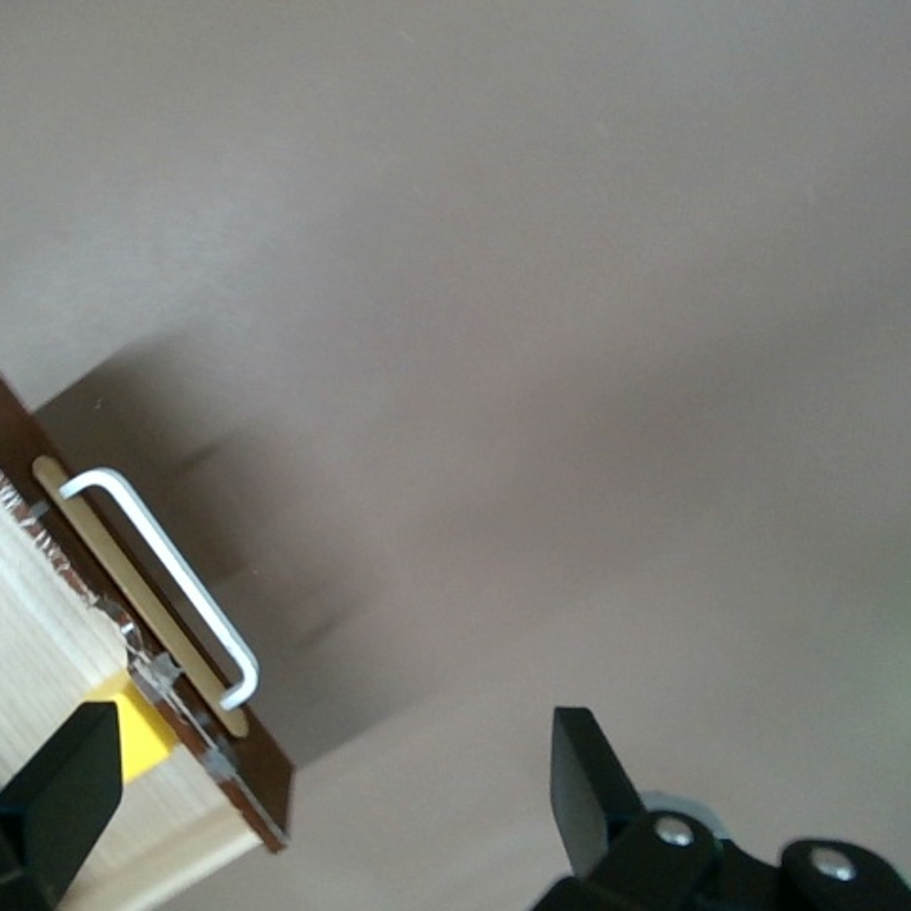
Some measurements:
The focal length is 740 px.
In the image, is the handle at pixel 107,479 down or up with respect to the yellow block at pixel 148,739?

Up

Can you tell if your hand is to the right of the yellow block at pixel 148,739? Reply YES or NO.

YES

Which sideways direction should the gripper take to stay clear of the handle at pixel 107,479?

Right

